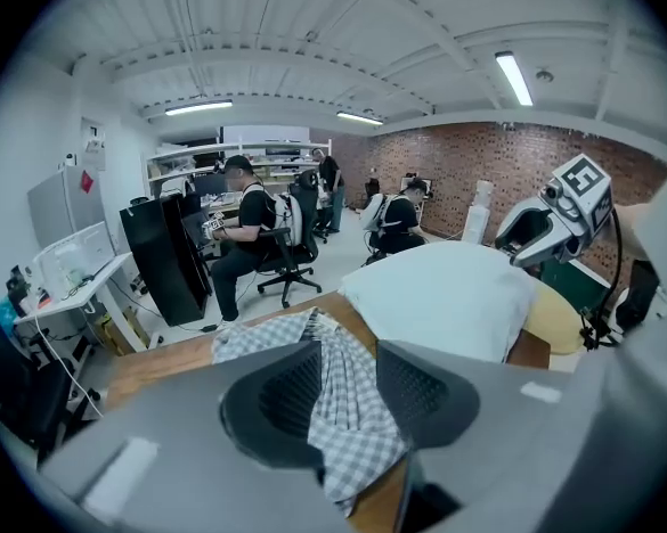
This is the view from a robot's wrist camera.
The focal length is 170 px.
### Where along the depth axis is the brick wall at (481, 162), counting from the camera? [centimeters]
approximately 216.7 centimeters

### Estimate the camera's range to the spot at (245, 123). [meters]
approximately 2.815 meters

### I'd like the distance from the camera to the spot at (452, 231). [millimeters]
approximately 2992 millimeters

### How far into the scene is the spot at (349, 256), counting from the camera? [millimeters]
approximately 2332 millimeters

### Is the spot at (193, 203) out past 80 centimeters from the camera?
yes

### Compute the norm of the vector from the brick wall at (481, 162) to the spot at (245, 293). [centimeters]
approximately 411.8 centimeters

